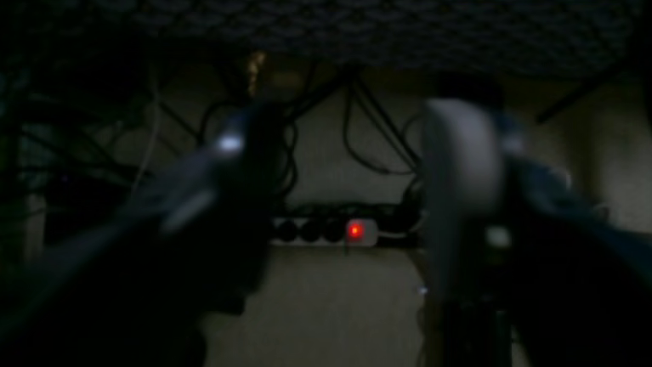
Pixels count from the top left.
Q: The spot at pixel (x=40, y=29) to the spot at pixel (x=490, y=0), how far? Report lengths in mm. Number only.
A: 225
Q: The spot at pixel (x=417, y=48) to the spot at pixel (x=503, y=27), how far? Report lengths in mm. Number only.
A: 46
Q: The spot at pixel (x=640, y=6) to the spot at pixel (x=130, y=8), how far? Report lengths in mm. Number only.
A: 231
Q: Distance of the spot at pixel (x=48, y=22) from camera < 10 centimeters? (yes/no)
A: no
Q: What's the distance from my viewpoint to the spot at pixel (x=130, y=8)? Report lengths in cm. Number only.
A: 21.8
